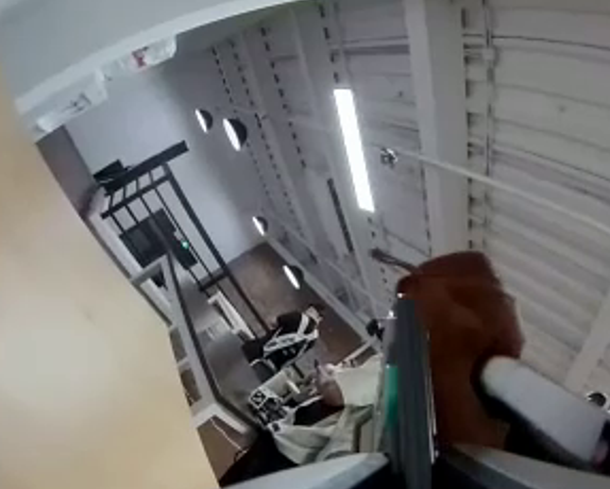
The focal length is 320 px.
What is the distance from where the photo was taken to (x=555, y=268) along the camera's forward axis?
2.143m

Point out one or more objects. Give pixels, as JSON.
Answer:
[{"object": "calculator", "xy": [409, 479]}]

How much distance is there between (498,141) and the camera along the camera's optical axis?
2.083m

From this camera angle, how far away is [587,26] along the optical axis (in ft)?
3.632

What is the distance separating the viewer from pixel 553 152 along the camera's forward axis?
1.702 meters

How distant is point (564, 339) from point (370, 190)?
2.510 m

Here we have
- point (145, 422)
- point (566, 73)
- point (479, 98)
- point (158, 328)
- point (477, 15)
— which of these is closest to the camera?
point (145, 422)

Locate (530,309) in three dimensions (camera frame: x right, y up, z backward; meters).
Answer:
(2.292, -0.637, -2.694)

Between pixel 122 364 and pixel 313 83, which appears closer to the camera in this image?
pixel 122 364

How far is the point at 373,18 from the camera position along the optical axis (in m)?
2.539

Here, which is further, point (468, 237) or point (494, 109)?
point (468, 237)

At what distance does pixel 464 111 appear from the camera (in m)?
2.169

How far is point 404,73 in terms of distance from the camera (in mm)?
2594

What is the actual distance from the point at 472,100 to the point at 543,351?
2836 millimetres

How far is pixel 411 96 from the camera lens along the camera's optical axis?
268.7 cm

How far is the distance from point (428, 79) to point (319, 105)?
2.003 metres

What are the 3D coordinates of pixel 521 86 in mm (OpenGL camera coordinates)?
(1314, 1095, -1679)

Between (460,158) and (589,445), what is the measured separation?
102.46 inches
